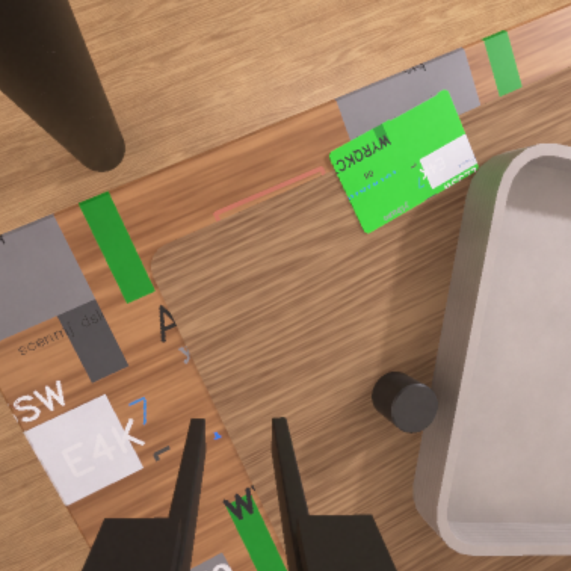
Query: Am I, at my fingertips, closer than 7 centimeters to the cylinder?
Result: no
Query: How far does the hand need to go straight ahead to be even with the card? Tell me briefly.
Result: 14.5 centimeters or so.
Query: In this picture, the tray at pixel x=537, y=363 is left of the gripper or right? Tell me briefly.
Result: My answer: right.
